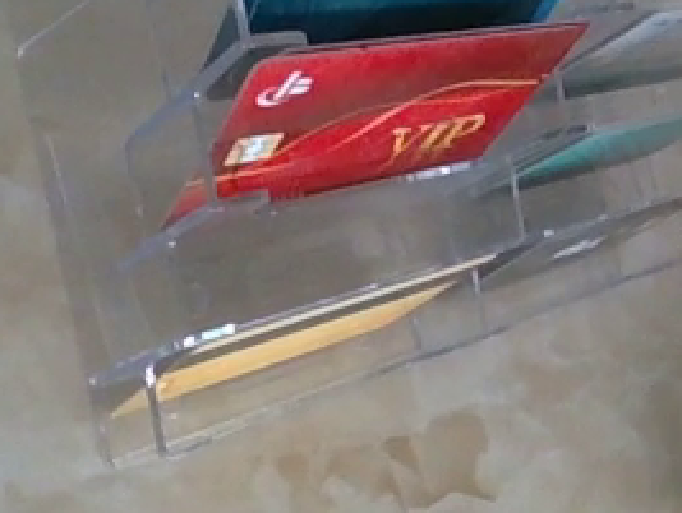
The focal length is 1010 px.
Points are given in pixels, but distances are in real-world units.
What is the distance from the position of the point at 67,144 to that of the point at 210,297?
0.218 ft

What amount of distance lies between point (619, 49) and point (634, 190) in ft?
0.434

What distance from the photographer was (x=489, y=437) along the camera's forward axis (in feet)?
1.036

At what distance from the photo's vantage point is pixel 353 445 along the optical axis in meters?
0.286

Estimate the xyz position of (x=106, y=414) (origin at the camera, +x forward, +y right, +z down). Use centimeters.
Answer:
(24.3, -5.5, 3.6)

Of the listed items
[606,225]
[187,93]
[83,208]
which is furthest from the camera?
[606,225]

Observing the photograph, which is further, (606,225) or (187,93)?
(606,225)

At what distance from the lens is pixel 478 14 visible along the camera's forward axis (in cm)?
21.3

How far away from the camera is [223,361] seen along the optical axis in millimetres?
230

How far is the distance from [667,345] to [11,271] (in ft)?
0.794

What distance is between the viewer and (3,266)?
0.233 meters

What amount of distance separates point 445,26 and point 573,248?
0.382 feet

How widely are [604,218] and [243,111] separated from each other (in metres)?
0.139

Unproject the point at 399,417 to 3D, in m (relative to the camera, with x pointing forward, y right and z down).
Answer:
(0.296, 0.017, 0.046)

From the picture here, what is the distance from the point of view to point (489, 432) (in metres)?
0.316

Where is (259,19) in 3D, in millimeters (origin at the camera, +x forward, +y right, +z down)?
(174, -14, -42)

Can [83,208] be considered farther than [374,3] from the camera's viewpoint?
Yes

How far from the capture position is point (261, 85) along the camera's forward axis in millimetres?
170

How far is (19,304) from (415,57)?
10.9cm

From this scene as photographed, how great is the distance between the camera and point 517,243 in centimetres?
25.9

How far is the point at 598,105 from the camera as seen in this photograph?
10.96 inches

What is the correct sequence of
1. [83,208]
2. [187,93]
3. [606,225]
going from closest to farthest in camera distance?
[187,93] < [83,208] < [606,225]
